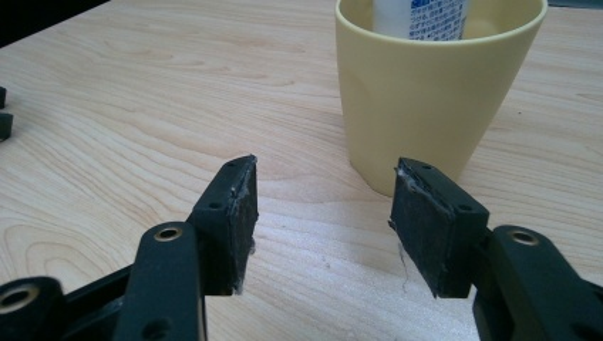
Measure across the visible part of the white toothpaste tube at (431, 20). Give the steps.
Real span ~ 3.9 cm
Opposite edges: (373, 20), (464, 20)
Span in the image = 464 - 373 = 91 px
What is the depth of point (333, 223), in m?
0.18
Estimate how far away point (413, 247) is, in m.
0.09
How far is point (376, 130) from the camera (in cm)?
15.4
